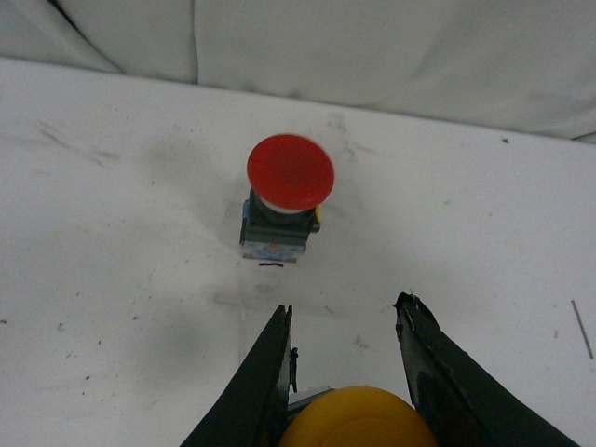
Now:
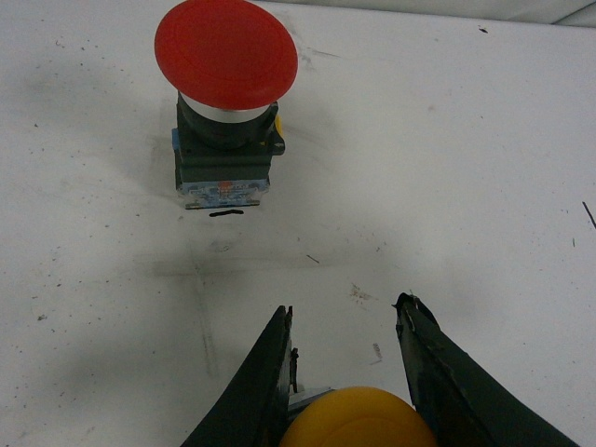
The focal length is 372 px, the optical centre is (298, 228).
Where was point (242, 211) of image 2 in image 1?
[282, 265]
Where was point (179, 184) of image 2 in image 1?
[242, 241]
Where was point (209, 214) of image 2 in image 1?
[259, 264]
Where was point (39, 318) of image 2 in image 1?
[134, 318]
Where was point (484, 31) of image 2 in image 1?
[506, 141]
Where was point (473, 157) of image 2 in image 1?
[476, 248]
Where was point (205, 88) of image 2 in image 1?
[272, 195]
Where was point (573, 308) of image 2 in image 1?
[544, 390]
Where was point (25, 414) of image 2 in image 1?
[116, 381]
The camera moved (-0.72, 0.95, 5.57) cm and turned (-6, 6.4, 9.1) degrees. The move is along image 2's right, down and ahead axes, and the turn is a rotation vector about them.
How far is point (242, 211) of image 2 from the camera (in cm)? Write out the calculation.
In image 1: (282, 265)
Lens distortion: small
Without the rotation = (282, 265) rotated by (6, -6.4, -9.1) degrees = (243, 232)
Shift in y = 232 − 211 = 21 px
Pixels from centre = 232 − 228 = 4 px
Depth = (focal length × move down − pixels from centre × move ahead) ÷ shift = (372 × 0.95 − 4 × 5.57) ÷ 21 = (353.4 − 22.28) ÷ 21 = 331.12 ÷ 21 = 15.8 cm
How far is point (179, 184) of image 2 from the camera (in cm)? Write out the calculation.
In image 1: (242, 241)
Lens distortion: small
Without the rotation = (242, 241) rotated by (6, -6.4, -9.1) degrees = (198, 214)
Shift in y = 214 − 184 = 30 px
Pixels from centre = 214 − 228 = -14 px
Depth = (focal length × move down − pixels from centre × move ahead) ÷ shift = (372 × 0.95 − (-14) × 5.57) ÷ 30 = (353.4 − (-77.98)) ÷ 30 = 431.38 ÷ 30 = 14.4 cm
